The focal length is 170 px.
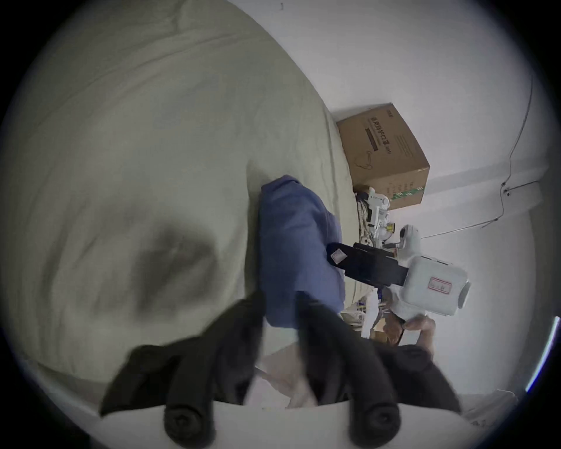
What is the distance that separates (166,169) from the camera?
0.349ft

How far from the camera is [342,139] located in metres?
1.028

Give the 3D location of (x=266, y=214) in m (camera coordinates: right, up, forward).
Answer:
(-0.016, 0.011, 0.177)

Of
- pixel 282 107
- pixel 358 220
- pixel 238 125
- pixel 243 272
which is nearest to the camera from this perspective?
pixel 243 272

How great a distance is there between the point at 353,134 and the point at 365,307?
46.43 inches

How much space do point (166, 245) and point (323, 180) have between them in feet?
1.263

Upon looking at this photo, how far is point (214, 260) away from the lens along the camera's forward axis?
0.132m

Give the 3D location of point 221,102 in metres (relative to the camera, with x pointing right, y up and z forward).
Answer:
(-0.074, 0.153, 0.162)

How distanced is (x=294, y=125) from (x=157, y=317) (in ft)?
1.312

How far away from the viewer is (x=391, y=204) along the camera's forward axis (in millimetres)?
1081

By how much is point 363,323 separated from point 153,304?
99.5 cm

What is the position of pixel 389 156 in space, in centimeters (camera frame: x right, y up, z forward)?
(64.8, 41.1, 80.0)

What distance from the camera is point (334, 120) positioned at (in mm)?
1061

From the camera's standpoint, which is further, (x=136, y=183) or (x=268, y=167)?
(x=268, y=167)

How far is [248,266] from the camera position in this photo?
16.4cm

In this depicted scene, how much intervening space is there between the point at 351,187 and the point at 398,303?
28.56 inches

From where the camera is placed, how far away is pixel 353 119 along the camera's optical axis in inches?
39.80

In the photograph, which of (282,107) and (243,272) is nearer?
(243,272)

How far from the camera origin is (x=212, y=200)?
0.459ft

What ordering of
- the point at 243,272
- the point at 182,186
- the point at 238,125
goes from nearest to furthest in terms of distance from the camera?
the point at 182,186 < the point at 243,272 < the point at 238,125

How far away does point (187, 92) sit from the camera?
0.122 meters

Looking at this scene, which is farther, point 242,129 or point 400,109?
point 400,109

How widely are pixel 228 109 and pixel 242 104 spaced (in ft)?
0.127
